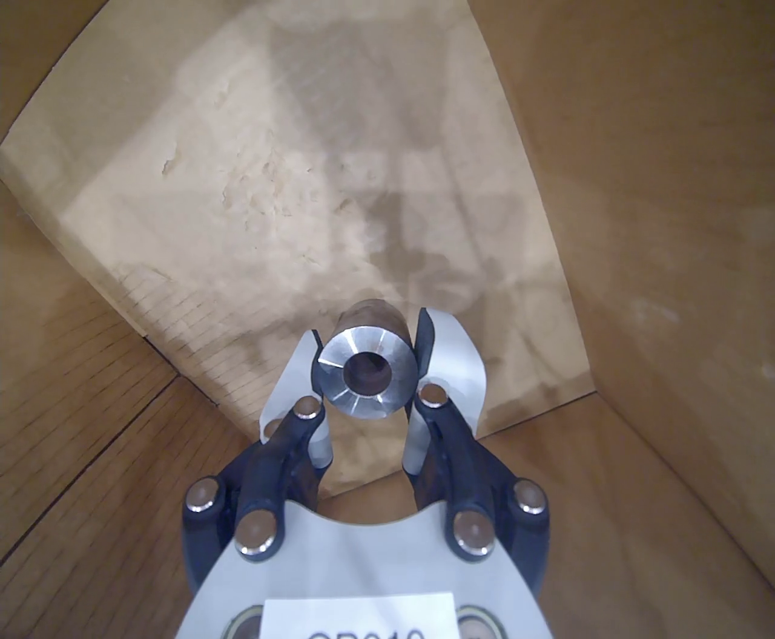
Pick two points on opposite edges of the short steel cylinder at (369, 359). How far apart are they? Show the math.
Real span ≈ 3.4 cm
Edges: (320, 372), (411, 349)
Span in the image = √((411 − 320)² + (372 − 349)²) = 94 px
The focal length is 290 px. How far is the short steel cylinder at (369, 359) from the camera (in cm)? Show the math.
Depth = focal length × real span ÷ span in the image = 290 × 3.4 ÷ 94 = 10.5 cm
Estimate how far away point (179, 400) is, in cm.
16.5
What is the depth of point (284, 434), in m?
0.079
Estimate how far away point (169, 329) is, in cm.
16.4
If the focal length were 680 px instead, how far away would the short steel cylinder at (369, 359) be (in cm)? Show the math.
Depth = focal length × real span ÷ span in the image = 680 × 3.4 ÷ 94 = 24.6 cm
